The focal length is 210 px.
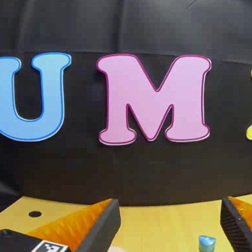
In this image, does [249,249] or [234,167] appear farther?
[234,167]

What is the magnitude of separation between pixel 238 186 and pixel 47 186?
28.90 inches

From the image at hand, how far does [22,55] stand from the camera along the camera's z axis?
2.074 ft

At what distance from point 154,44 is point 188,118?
28.8 cm

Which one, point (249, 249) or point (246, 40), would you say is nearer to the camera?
point (249, 249)

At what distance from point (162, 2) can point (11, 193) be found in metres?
1.069

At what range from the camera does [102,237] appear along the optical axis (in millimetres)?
108

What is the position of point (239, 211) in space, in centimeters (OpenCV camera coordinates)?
(6.8, 6.5, 11.0)

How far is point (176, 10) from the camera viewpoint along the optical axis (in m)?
0.587

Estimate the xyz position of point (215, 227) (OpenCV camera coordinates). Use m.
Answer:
(0.269, 0.393, 0.573)

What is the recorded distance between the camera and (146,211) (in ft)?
2.425

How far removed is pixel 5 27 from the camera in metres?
0.621

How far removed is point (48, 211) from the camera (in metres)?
0.749

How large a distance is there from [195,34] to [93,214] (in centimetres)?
67.4

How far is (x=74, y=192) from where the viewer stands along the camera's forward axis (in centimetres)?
75.7

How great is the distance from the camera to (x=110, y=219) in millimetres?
128
